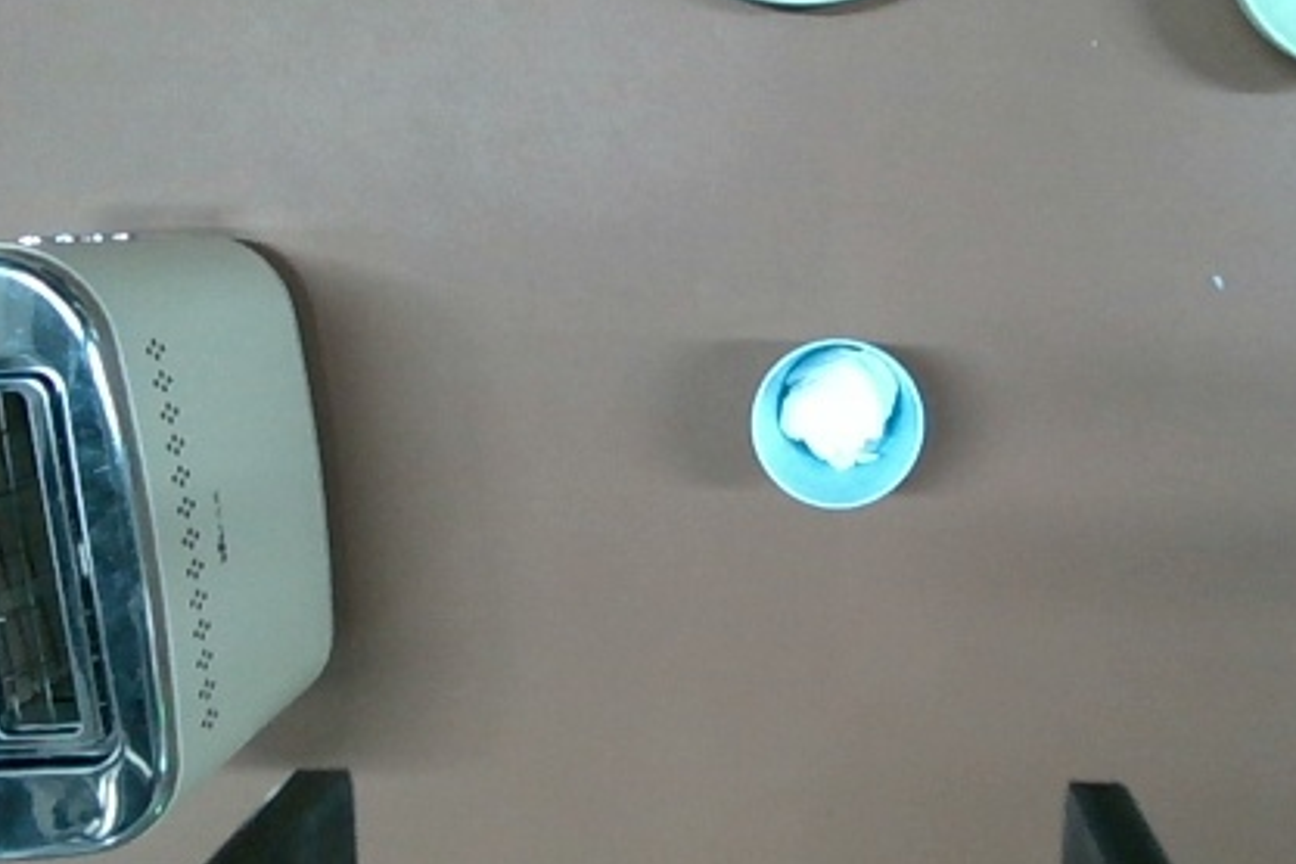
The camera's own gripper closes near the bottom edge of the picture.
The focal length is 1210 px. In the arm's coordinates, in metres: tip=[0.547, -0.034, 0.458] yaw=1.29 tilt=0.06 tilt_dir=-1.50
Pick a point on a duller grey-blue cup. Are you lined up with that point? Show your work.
Duller grey-blue cup: pixel (840, 421)
Where the gripper would land: (813, 427)
Offset right in the picture: about 0.013 m
Offset up in the picture: about 0.004 m
Picture right, in the arm's axes = (cos(yaw), sin(yaw)) = (cos(1.29), sin(1.29)) = (0.277, 0.961)
Picture up, in the arm's axes = (-sin(yaw), cos(yaw)) = (-0.961, 0.277)
Move = offset right * picture right + offset up * picture up = 0.013 * (0.277, 0.961) + 0.004 * (-0.961, 0.277) = (0.000, 0.014) m
Goal = tip + move = (0.547, -0.034) + (0.000, 0.014) = (0.547, -0.020) m
Distance to move = sqrt(0.000^2 + 0.014^2) = 0.014 m
Lined up (within 0.02 m)? 0.014 < 0.02, so yes
